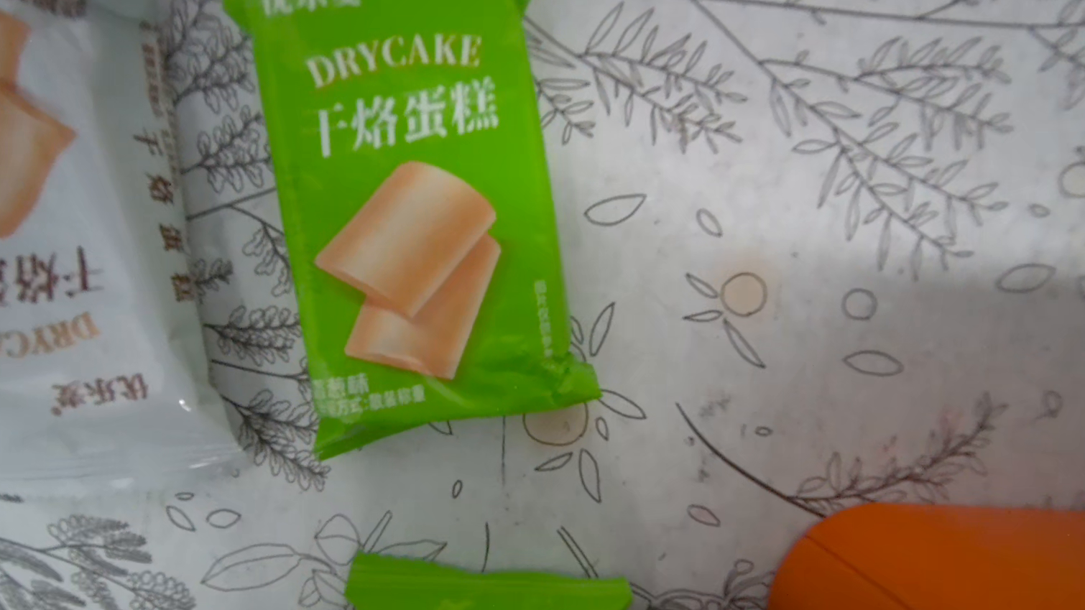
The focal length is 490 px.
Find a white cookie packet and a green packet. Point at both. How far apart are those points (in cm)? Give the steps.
White cookie packet: pixel (2, 63), depth ~ 7.3 cm
Green packet: pixel (380, 19), depth ~ 7.6 cm
Gap in the image plane ~ 5.7 cm
Depth gap = 7.6 - 7.3 = 0.3 cm
Total distance = sqrt(gap in the image plane**2 + depth gap**2) = sqrt(5.7**2 + 0.3**2) = 5.7 cm
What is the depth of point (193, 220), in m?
0.094
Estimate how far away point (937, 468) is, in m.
0.098
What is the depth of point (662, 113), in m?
0.091
